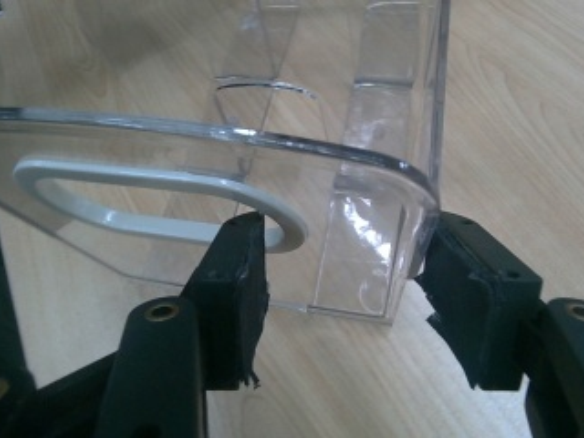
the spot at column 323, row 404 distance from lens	18.4 centimeters
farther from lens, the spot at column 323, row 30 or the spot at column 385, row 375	the spot at column 323, row 30
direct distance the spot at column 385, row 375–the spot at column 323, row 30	24.6 centimeters
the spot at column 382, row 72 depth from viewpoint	27.0 centimeters
